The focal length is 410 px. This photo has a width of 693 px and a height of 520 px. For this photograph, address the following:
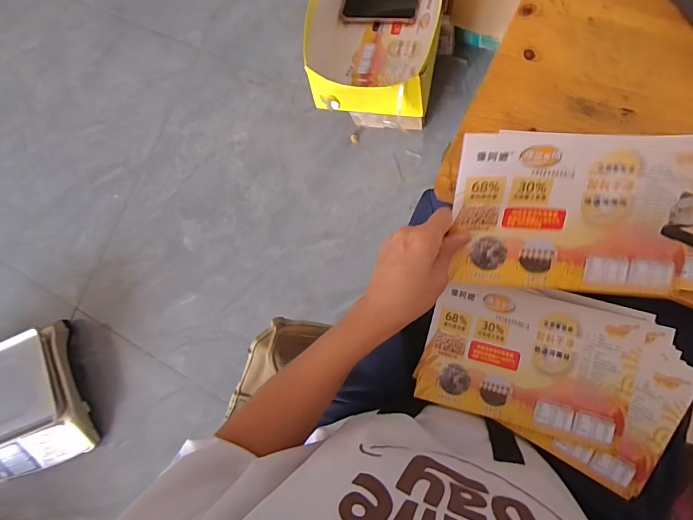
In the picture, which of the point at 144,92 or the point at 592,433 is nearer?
the point at 592,433

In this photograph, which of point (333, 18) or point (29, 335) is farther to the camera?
point (29, 335)

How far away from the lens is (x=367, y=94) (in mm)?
763

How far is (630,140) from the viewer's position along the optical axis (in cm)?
33.0

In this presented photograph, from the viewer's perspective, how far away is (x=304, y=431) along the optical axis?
389 mm

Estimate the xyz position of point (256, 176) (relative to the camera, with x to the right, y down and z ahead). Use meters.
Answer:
(-0.228, -0.212, 1.055)

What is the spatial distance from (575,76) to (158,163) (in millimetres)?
1023

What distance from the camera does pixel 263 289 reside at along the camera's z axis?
1.01m

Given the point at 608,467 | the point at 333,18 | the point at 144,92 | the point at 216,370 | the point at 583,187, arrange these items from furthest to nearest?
1. the point at 144,92
2. the point at 216,370
3. the point at 333,18
4. the point at 608,467
5. the point at 583,187

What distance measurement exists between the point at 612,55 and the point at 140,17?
3.907ft

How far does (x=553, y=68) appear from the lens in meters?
0.42

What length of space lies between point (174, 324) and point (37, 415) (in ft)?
1.29

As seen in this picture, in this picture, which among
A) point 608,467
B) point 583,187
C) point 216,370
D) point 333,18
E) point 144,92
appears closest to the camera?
point 583,187

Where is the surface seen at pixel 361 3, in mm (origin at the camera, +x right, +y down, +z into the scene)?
(31, -534, 859)

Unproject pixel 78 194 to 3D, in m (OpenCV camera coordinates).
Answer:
(-0.752, -0.183, 1.180)

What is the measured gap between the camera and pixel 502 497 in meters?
0.27

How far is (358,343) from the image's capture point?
36.0cm

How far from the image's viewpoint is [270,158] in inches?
41.30

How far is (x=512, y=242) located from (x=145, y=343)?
3.334 feet

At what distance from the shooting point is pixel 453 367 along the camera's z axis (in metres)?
0.45

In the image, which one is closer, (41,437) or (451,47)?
(451,47)

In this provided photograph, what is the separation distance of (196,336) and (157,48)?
78.7 centimetres

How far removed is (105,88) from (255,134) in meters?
0.46
